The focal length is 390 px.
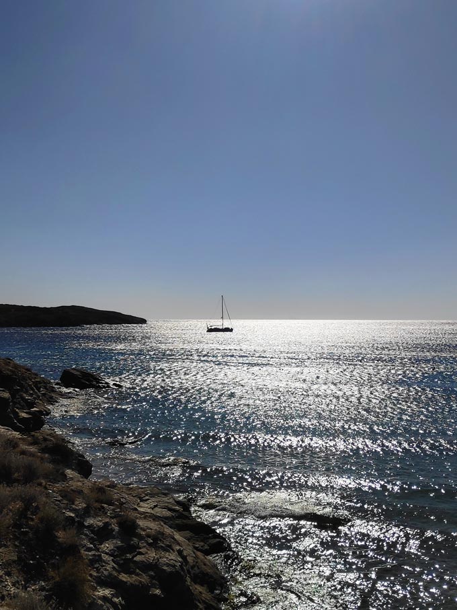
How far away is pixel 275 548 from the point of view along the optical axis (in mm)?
16391

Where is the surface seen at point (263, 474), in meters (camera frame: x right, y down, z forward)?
(2.23, 10.70, 24.86)

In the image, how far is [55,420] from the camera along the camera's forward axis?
123ft

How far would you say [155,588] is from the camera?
10297mm

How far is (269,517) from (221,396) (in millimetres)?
32767

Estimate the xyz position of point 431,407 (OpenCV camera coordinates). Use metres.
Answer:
(23.57, 11.96, 45.75)

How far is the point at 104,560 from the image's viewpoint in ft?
33.0

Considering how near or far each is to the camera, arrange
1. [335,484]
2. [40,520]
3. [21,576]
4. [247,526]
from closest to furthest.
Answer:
1. [21,576]
2. [40,520]
3. [247,526]
4. [335,484]

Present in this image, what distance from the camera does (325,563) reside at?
15.4m

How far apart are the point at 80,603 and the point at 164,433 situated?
2655 cm

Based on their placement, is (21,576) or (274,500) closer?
(21,576)

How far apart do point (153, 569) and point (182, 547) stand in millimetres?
2455

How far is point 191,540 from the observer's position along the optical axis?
15281 mm

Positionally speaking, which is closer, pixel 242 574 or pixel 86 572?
pixel 86 572

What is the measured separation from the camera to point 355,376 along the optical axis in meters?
70.9

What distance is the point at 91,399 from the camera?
48094 mm

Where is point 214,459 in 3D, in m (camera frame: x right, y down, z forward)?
(-1.02, 10.92, 27.78)

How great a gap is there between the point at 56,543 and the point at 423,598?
12194 millimetres

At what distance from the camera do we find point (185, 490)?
22.2 m

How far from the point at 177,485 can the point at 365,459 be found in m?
13.7

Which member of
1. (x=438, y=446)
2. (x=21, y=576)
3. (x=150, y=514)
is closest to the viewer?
(x=21, y=576)

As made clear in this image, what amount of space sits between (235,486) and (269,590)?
940 centimetres

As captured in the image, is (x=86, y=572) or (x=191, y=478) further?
(x=191, y=478)
